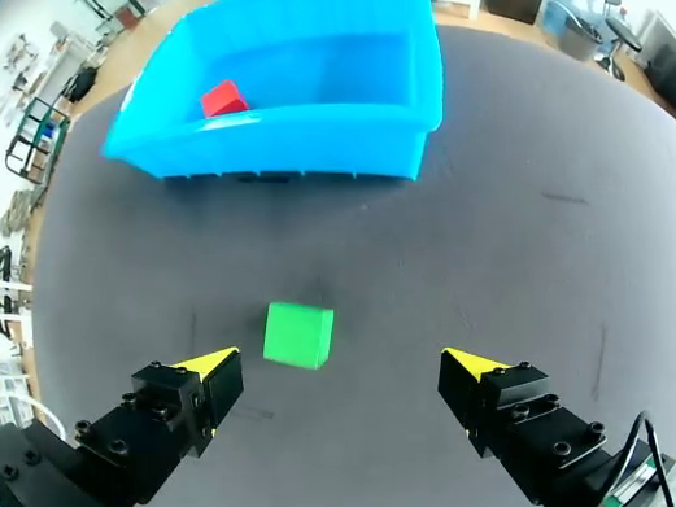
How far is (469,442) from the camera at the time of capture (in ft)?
0.418

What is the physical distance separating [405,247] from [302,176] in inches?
3.20

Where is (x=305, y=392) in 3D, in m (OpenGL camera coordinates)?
(-0.021, -0.085, -0.153)

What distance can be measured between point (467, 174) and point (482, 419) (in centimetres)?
14.4

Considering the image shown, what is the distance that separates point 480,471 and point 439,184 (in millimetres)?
195

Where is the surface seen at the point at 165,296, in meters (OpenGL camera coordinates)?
(-0.137, -0.033, -0.186)

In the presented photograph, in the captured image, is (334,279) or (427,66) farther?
(334,279)

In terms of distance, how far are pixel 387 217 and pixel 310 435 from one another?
5.78 inches

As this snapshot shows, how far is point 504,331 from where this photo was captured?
0.450 feet

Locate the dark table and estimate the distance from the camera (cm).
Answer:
[533,254], 14.0 cm

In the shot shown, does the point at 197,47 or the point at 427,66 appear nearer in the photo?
the point at 427,66

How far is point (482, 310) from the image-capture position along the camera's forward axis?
142mm

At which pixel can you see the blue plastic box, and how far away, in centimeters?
(301, 151), 14.2 centimeters

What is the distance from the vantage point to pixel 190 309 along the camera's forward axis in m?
0.179

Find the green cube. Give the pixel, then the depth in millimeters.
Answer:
[297,335], 134 millimeters

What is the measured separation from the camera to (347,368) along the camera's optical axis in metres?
0.152

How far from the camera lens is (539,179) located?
0.147m

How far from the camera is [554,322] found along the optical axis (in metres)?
0.130

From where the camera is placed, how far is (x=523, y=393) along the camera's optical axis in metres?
0.058

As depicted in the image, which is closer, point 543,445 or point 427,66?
point 543,445

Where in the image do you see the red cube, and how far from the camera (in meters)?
(223, 97), 0.168 meters
